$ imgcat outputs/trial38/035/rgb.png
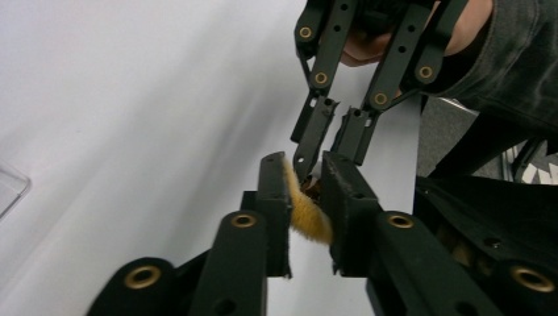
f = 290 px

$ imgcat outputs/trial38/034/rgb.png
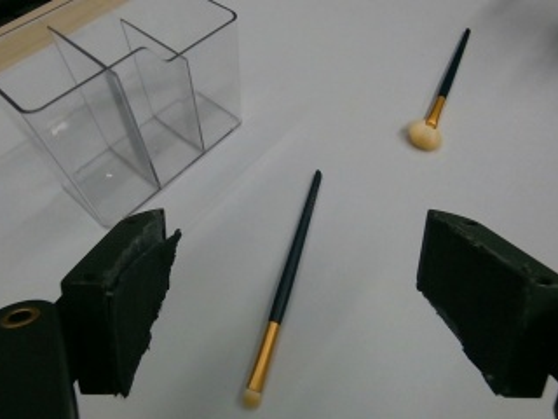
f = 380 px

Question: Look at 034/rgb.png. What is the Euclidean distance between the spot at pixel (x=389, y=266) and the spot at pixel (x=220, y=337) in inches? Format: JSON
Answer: {"answer_in": 4.3}

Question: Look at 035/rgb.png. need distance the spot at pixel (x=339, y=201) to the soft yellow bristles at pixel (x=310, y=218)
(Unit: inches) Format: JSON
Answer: {"answer_in": 0.4}

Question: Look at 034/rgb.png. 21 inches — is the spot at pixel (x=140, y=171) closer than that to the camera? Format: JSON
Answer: {"answer": true}

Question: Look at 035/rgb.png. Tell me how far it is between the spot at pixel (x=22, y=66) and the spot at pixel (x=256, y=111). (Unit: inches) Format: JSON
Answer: {"answer_in": 8.2}

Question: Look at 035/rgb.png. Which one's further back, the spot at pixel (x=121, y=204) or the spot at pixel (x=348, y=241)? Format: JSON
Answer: {"answer": "spot at pixel (x=121, y=204)"}

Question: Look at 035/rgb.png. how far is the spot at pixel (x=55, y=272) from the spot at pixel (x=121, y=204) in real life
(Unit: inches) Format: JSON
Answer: {"answer_in": 2.2}

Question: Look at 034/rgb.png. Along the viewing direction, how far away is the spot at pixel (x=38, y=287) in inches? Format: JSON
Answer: {"answer_in": 8.5}

